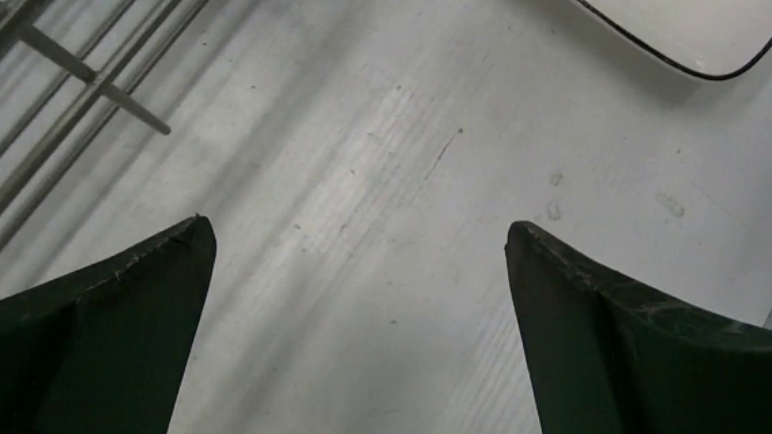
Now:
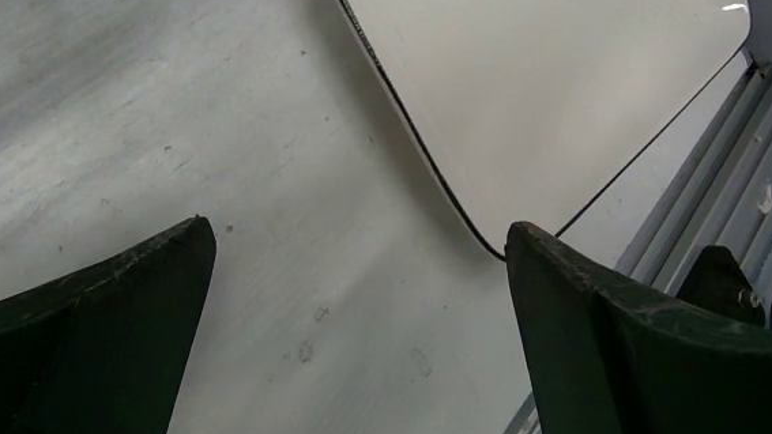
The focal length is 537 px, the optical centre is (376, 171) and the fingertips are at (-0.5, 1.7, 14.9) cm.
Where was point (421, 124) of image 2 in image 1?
out of view
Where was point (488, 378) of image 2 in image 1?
[753, 209]
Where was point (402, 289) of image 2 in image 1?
[626, 144]
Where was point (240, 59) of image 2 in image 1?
[428, 10]
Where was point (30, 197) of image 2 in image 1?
[325, 144]
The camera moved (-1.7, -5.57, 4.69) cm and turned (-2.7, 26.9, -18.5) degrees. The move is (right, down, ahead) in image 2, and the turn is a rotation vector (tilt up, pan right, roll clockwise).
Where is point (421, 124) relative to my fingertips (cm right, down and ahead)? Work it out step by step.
Same point in image 1: out of view, so can't triangulate
Estimated depth: about 22.4 cm
Right of the camera = (x - centre x) * depth / focal length = (421 - 376) * 22.4 / 537 = 1.9 cm
Down from the camera = (y - centre y) * depth / focal length = (124 - 171) * 22.4 / 537 = -2.0 cm
From the fingertips = (right, down, depth) - fingertips = (1.9, -2.0, 22.4) - (-0.5, 1.7, 14.9) = (2.4, -3.7, 7.5) cm
Between the fingers? no
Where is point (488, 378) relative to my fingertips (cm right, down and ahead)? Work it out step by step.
Same point in image 1: (753, 209)
Lens distortion: small
With the camera's turn undone = (753, 209) rotated by (2.7, -26.9, 18.5) degrees = (435, 240)
Parallax in y = 240 - 378 = -138 px
Pixels from centre = 240 - 171 = 69 px
Depth = (focal length * move down - pixels from centre * move ahead) / parallax = (537 * (-5.57) - 69 * 4.69) / (-138) = (-2991.09 - 323.61) / (-138) = -3314.7 / (-138) = 24.0 cm
Right of the camera = (x - centre x) * depth / focal length = (488 - 376) * 24.0 / 537 = 5.0 cm
Down from the camera = (y - centre y) * depth / focal length = (378 - 171) * 24.0 / 537 = 9.3 cm
From the fingertips = (right, down, depth) - fingertips = (5.0, 9.3, 24.0) - (-0.5, 1.7, 14.9) = (5.5, 7.6, 9.1) cm
Between the fingers? no
